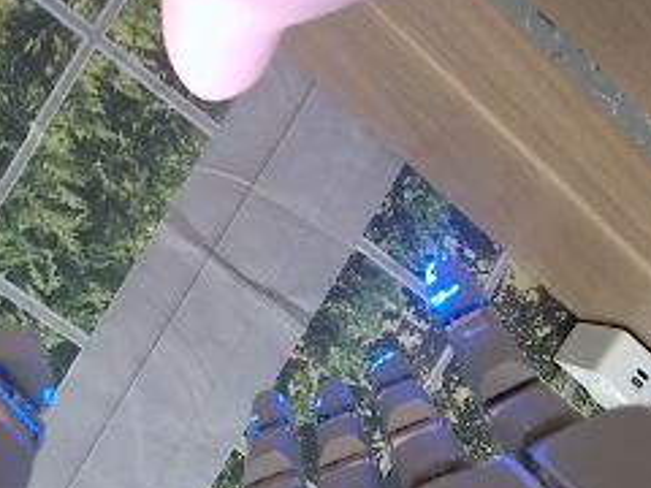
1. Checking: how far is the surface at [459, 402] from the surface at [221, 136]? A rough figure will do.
I'd say 303 millimetres.
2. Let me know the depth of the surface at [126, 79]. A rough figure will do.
The depth is 525 millimetres.
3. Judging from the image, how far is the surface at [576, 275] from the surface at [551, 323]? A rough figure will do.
Around 87 millimetres, point to point.
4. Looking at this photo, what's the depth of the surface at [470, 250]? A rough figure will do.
I'd say 565 millimetres.
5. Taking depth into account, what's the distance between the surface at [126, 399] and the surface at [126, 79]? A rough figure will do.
~242 millimetres
